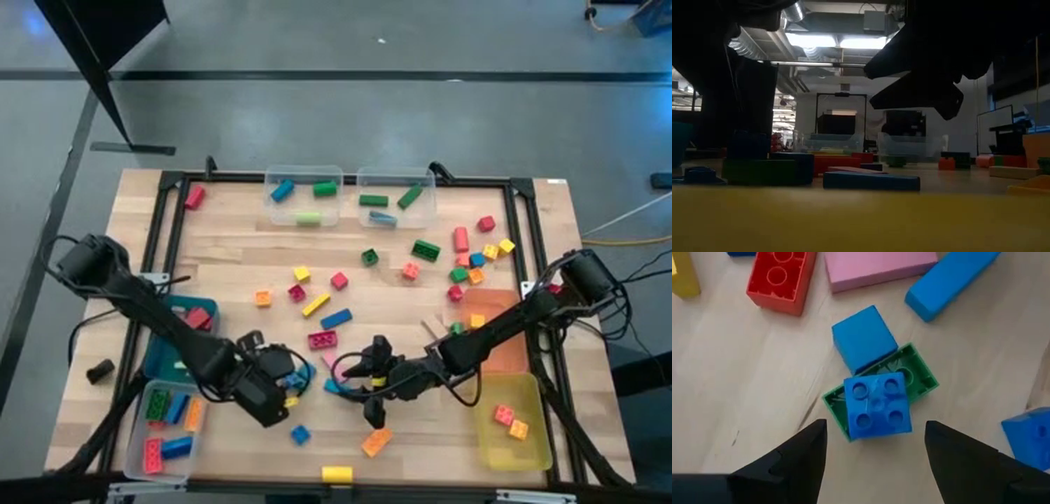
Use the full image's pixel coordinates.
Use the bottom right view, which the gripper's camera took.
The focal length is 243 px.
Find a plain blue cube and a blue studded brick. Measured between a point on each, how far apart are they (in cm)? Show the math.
Plain blue cube: pixel (863, 336), depth ≈ 14.1 cm
Blue studded brick: pixel (877, 404), depth ≈ 12.3 cm
Offset across the image ≈ 3.9 cm
Depth offset = 14.1 - 12.3 = 1.8 cm
Distance = √(offset across the image² + depth offset²) = √(3.9² + 1.8²) = 4.3 cm
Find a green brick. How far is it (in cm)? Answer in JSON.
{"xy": [924, 375], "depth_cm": 14.6}
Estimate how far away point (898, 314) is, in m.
0.173
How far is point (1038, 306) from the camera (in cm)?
17.6
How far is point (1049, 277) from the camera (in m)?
0.178
